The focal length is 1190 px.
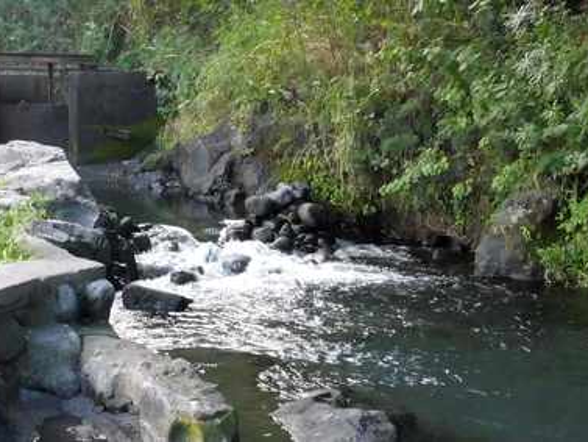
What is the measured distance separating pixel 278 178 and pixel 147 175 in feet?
8.79

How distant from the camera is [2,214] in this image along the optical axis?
561cm

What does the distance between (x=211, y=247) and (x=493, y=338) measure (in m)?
2.75

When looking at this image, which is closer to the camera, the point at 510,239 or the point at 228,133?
the point at 510,239

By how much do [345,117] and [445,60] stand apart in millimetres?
1256

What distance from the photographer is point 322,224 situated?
9.87 meters

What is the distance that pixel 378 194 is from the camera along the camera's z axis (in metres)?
10.0

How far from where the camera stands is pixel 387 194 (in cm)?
974

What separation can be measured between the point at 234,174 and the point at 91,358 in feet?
24.5

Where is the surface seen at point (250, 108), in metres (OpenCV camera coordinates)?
(-0.42, -1.06, 11.33)

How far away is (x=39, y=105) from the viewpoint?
45.1 ft

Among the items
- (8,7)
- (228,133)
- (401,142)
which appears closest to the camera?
(401,142)

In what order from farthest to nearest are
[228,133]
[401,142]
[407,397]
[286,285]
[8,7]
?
[8,7] → [228,133] → [401,142] → [286,285] → [407,397]

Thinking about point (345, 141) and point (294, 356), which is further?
point (345, 141)

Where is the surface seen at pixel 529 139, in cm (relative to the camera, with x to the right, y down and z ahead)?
(150, -52, 784)

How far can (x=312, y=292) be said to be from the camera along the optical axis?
780 cm

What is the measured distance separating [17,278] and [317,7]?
6407 millimetres

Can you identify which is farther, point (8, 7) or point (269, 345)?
point (8, 7)

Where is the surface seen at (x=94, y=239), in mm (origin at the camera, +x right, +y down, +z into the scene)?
(-1012, 95, 5994)

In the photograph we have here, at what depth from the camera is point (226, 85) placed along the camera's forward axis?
11619 mm

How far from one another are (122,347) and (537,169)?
14.1 ft

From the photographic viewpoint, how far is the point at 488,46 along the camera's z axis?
8.67 meters

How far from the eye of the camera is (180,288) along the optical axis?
25.5 feet
